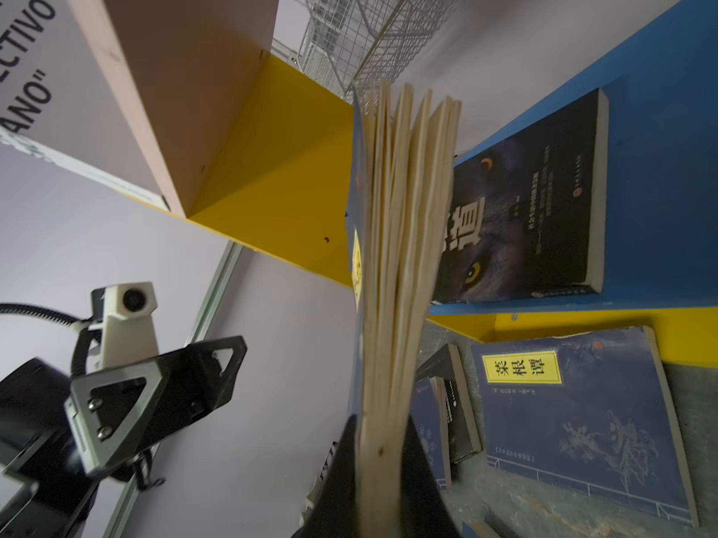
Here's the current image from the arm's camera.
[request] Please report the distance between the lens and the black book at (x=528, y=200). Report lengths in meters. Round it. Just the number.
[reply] 0.23
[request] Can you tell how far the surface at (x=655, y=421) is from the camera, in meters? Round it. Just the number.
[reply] 0.23
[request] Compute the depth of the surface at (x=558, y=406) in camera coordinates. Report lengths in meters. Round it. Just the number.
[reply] 0.30
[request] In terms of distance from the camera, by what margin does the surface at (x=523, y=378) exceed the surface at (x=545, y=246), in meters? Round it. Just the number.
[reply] 0.13
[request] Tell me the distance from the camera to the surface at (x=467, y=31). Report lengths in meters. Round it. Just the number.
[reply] 0.42
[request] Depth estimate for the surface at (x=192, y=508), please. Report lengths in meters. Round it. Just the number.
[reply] 0.67
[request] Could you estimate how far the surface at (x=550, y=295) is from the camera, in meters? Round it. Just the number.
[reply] 0.20
